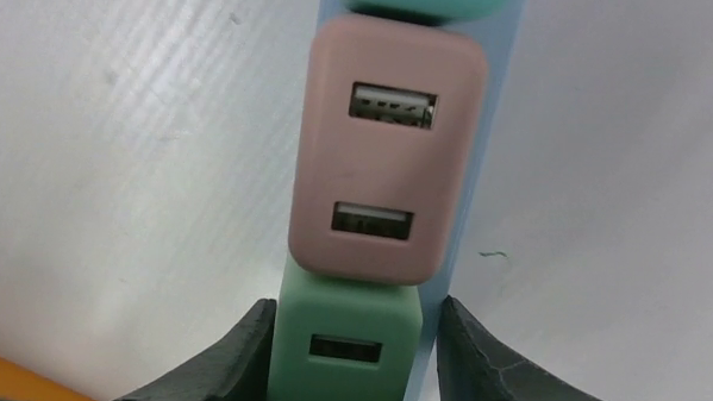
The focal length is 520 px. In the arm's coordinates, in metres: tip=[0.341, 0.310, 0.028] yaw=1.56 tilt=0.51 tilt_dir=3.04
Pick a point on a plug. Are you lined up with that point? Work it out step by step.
Plug: at (398, 74)
Going straight down, the gripper lands at: (359, 307)
Error right in the image: about 0.004 m
Error up in the image: about 0.067 m
Image right, in the arm's axes = (cos(yaw), sin(yaw)) = (cos(1.56), sin(1.56)) = (0.011, 1.000)
Image up, in the arm's axes = (-sin(yaw), cos(yaw)) = (-1.000, 0.011)
Move = error right * image right + error up * image up = 0.004 * (0.011, 1.000) + 0.067 * (-1.000, 0.011) = (-0.067, 0.005) m
New position = tip + move = (0.341, 0.310) + (-0.067, 0.005) = (0.274, 0.315) m
Distance to move = sqrt((-0.067)^2 + 0.005^2) = 0.067 m
Lined up (within 0.02 m)? 0.067 >= 0.02, so no
